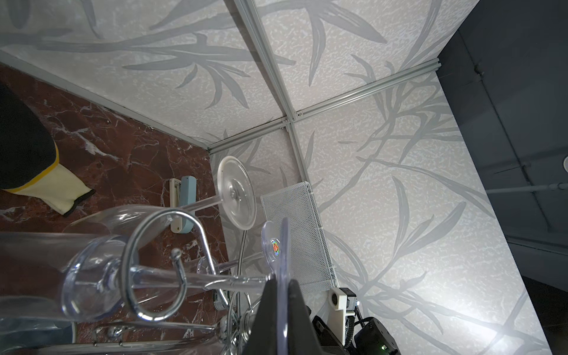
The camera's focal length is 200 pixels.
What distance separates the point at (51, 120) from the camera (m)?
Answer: The z-distance from the camera to the point at (51, 120) is 0.351m.
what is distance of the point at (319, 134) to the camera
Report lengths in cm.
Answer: Relative to the camera, the point at (319, 134) sits at a depth of 82.6cm.
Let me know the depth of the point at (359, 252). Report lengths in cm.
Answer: The point at (359, 252) has a depth from the camera of 74.6cm.
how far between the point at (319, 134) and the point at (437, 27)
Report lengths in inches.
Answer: A string stretched from the point at (319, 134) to the point at (437, 27) would measure 17.9in.
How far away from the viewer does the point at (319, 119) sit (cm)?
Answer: Along the camera's viewing axis, the point at (319, 119) is 83.1cm out.
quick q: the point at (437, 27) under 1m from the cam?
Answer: Yep
